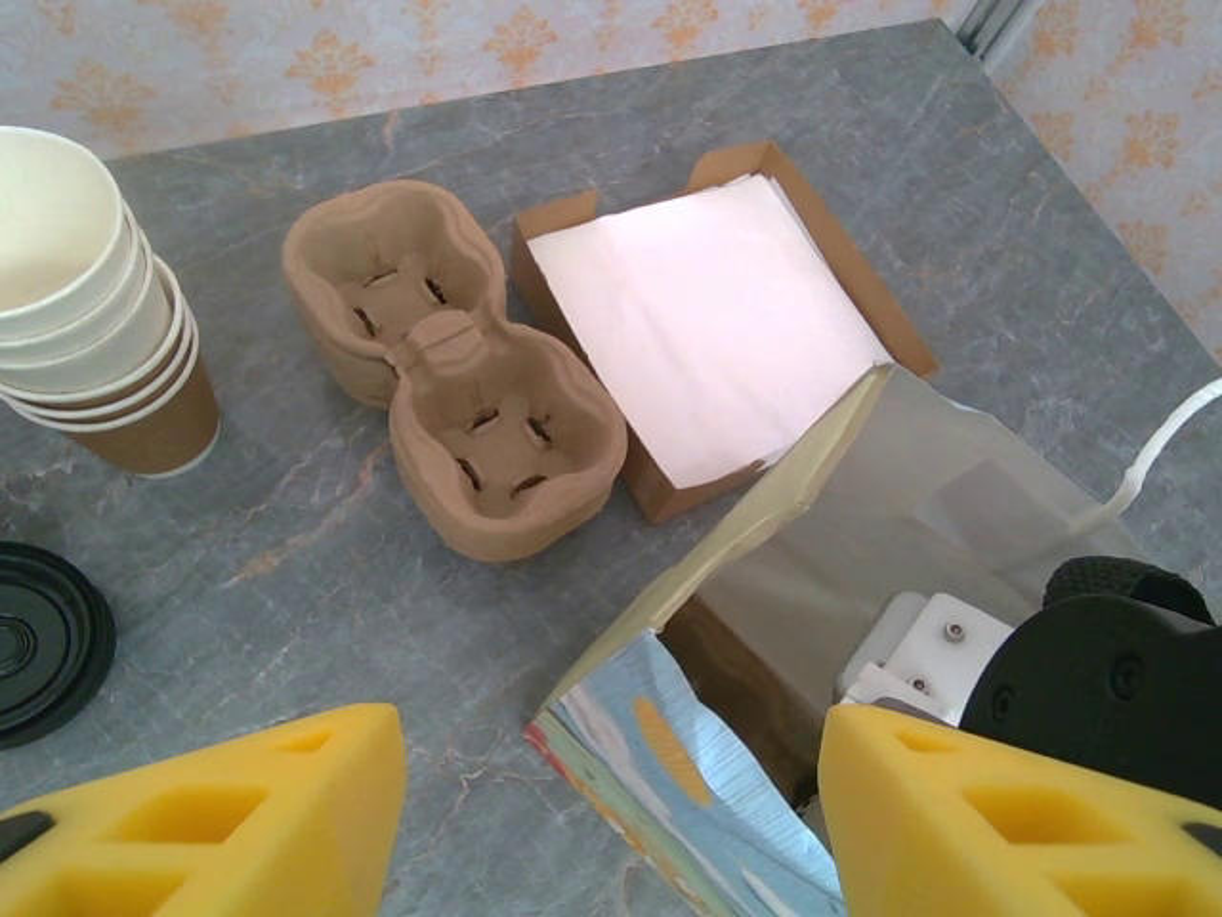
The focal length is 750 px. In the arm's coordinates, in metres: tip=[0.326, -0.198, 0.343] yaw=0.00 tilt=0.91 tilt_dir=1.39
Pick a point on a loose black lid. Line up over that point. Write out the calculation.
Loose black lid: pixel (39, 640)
Spot straight below the gripper: (480, 795)
Offset right in the picture ≈ -0.211 m
Offset up in the picture ≈ 0.066 m
Picture right, in the arm's axes = (cos(yaw), sin(yaw)) = (cos(0.00), sin(0.00)) = (1.000, 0.000)
Picture up, in the arm's axes = (-sin(yaw), cos(yaw)) = (0.000, 1.000)
Move = offset right × picture right + offset up × picture up = -0.211 × (1.000, 0.000) + 0.066 × (0.000, 1.000) = (-0.211, 0.066) m
Target = tip + move = (0.326, -0.198) + (-0.211, 0.066) = (0.115, -0.132) m
Distance to move = √((-0.211)² + 0.066²) = 0.221 m
Lined up to begin with (within 0.02 m)? 0.221 ≥ 0.02, so no
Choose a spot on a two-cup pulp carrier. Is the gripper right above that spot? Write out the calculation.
Two-cup pulp carrier: pixel (457, 390)
Spot straight below the gripper: (480, 795)
Offset right in the picture ≈ -0.028 m
Offset up in the picture ≈ 0.191 m
Picture right, in the arm's axes = (cos(yaw), sin(yaw)) = (cos(0.00), sin(0.00)) = (1.000, 0.000)
Picture up, in the arm's axes = (-sin(yaw), cos(yaw)) = (0.000, 1.000)
Move = offset right × picture right + offset up × picture up = -0.028 × (1.000, 0.000) + 0.191 × (0.000, 1.000) = (-0.028, 0.191) m
Target = tip + move = (0.326, -0.198) + (-0.028, 0.191) = (0.298, -0.007) m
Distance to move = √((-0.028)² + 0.191²) = 0.193 m
Lined up (within 0.02 m)? 0.193 ≥ 0.02, so no
